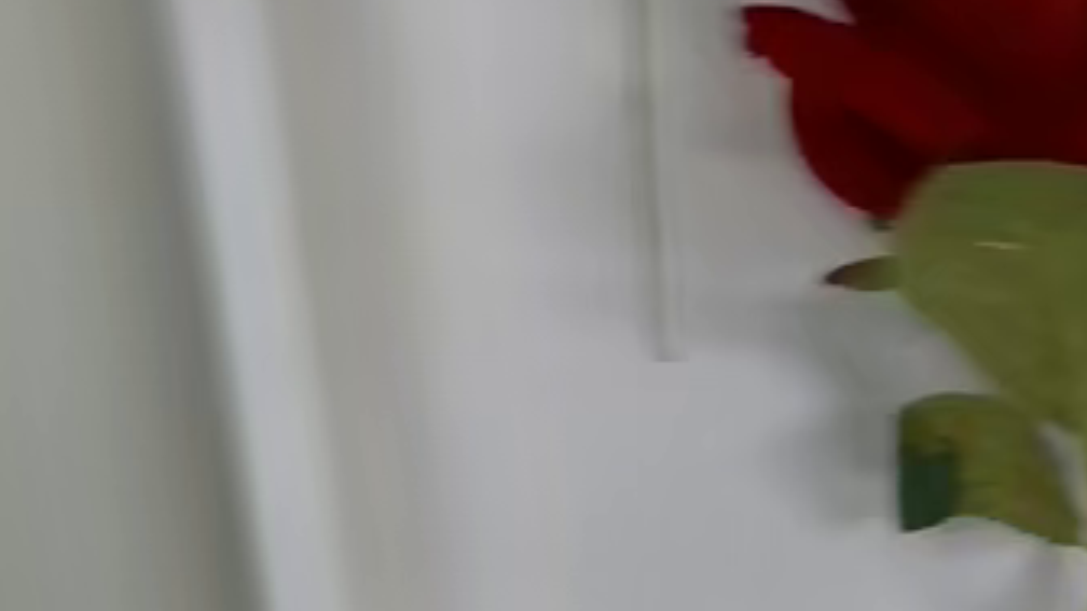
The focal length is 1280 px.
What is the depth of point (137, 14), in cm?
21.1
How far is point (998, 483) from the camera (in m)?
0.222
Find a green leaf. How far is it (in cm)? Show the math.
Position in the image: (991, 460)
Edge pixels: (900, 470), (1056, 470)
Span in pixels = 1056 - 900 = 156 px
Physical span ≈ 2.6 cm
Distance = focal length * physical span / span in pixels = 1280 * 2.6 / 156 = 21.3 cm
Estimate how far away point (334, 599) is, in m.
0.205
